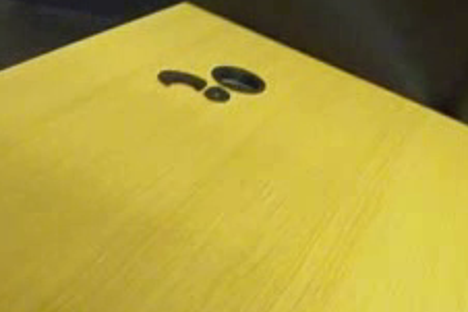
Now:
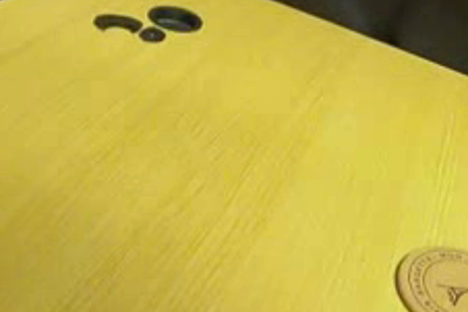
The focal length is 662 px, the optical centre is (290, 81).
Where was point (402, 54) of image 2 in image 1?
[464, 128]
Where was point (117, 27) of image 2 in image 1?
[180, 84]
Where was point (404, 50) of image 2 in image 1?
[466, 124]
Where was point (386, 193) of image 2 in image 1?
[452, 266]
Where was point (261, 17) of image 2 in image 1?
[324, 83]
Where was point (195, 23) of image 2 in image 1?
[258, 85]
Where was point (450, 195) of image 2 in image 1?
out of view
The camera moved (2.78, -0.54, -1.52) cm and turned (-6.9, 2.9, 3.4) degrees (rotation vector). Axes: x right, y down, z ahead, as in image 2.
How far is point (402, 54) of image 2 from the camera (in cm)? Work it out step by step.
Same point in image 1: (464, 128)
Lens distortion: too large to triangulate
Estimated depth: about 70.2 cm
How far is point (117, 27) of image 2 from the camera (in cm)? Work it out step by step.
Same point in image 1: (180, 84)
Lens distortion: too large to triangulate
Estimated depth: about 56.3 cm
